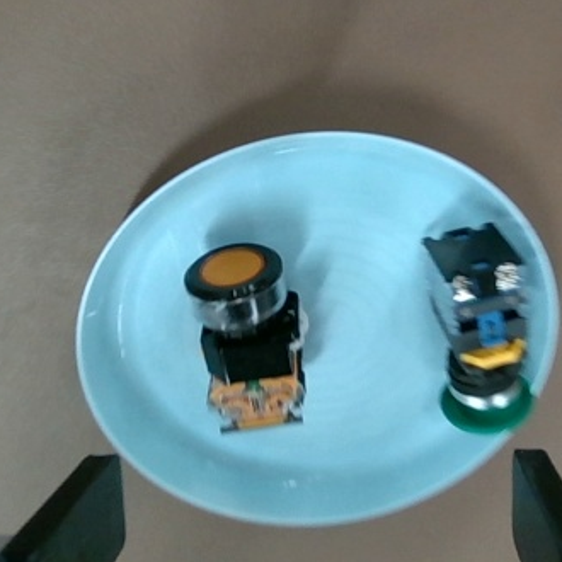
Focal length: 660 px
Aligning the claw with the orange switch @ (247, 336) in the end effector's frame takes 3.0cm left and 1.4cm up.
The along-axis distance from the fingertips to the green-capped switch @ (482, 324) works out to 7.4cm.
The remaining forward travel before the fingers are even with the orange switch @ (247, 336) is 6.9cm.
